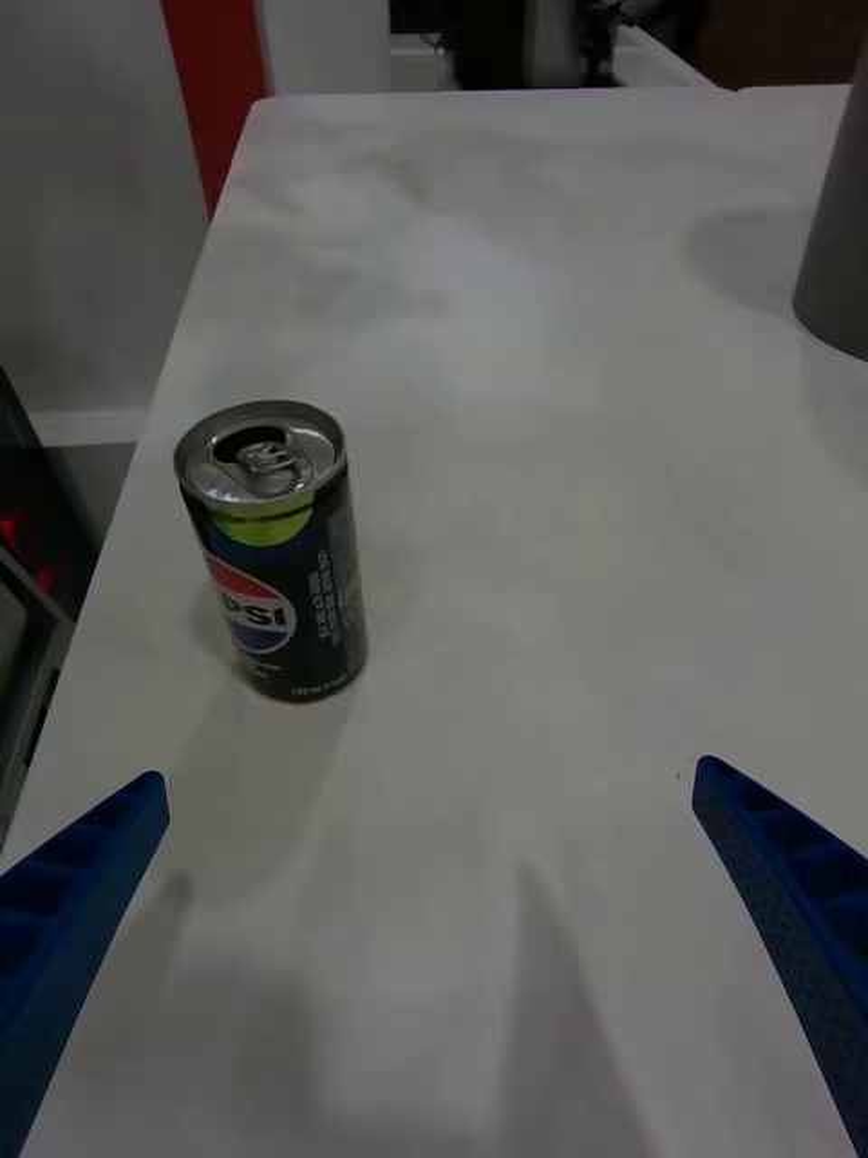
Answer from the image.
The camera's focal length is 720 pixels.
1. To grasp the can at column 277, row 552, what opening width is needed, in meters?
About 0.048m across.
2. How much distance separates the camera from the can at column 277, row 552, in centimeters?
The camera is 21.1cm from the can at column 277, row 552.
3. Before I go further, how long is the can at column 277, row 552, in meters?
Around 0.110m long.
